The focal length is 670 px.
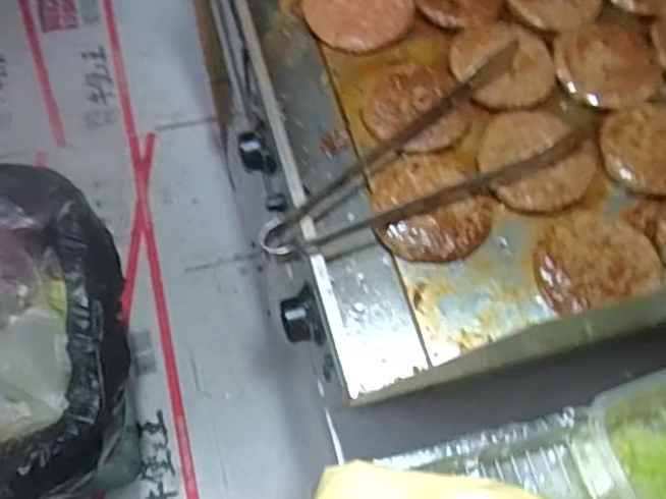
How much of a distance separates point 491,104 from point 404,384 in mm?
266

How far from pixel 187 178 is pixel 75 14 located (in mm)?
563

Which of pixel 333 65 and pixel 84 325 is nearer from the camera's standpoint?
pixel 333 65

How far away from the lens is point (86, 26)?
1676mm

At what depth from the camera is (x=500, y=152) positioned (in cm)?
55.2

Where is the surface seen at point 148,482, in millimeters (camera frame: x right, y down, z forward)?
(-357, 450, 1286)

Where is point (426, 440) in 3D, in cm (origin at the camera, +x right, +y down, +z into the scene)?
(8.4, 17.2, 59.8)

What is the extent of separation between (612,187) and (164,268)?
3.593ft

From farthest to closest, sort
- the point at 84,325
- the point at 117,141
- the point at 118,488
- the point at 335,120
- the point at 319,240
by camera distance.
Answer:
the point at 117,141 > the point at 118,488 > the point at 84,325 > the point at 335,120 > the point at 319,240

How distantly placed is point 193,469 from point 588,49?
3.516ft

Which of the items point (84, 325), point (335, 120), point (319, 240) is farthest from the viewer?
point (84, 325)

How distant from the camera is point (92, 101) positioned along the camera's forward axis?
1.590 m

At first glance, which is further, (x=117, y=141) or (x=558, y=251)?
(x=117, y=141)

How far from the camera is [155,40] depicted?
1.648m

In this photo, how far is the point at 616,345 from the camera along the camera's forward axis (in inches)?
27.71

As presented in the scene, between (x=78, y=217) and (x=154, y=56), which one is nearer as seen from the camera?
(x=78, y=217)

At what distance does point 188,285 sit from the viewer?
1454mm

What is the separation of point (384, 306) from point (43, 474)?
49.9cm

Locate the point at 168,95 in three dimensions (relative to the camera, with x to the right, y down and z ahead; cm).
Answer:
(-39.5, -37.1, 159.9)

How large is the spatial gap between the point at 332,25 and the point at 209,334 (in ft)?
3.010

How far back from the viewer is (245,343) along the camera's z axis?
138.7 cm

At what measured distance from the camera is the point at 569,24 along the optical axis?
0.621 metres

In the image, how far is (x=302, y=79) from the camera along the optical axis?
0.615 metres
